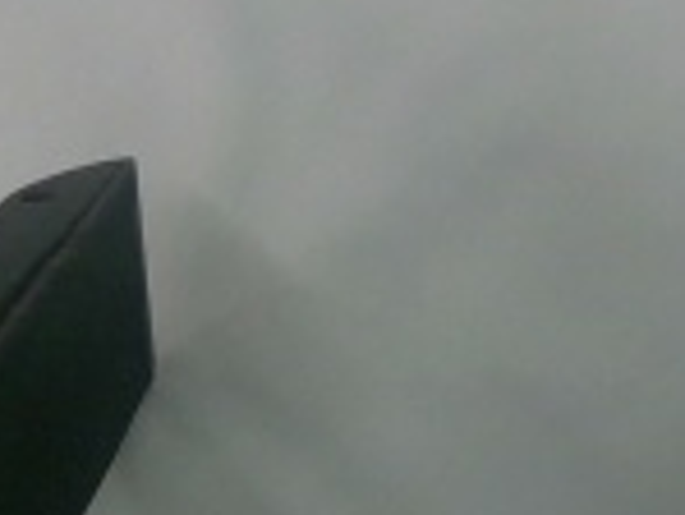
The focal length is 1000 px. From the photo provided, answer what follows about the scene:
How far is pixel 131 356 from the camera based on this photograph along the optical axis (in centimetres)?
9.0

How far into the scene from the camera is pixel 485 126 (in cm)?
11.3

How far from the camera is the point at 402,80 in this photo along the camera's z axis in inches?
4.57

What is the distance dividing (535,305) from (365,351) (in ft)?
0.060

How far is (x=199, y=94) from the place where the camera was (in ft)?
0.385

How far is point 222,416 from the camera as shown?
10.3cm

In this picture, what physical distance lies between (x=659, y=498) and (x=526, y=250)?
0.028m

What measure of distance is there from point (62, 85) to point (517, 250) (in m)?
0.057

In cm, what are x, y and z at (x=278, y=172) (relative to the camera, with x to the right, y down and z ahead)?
(-0.7, -1.0, 11.3)

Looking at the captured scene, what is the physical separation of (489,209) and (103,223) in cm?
4.5

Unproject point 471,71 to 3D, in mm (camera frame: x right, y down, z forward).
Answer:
(15, -22, 116)

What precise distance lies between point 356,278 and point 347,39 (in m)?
0.031

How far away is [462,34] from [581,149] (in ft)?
0.068

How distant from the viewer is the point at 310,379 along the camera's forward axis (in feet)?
0.340

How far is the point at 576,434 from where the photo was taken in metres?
0.099

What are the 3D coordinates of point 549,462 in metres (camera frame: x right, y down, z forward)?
(0.020, 0.020, 0.098)

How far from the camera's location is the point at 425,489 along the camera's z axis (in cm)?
9.8

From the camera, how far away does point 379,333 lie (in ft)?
0.344
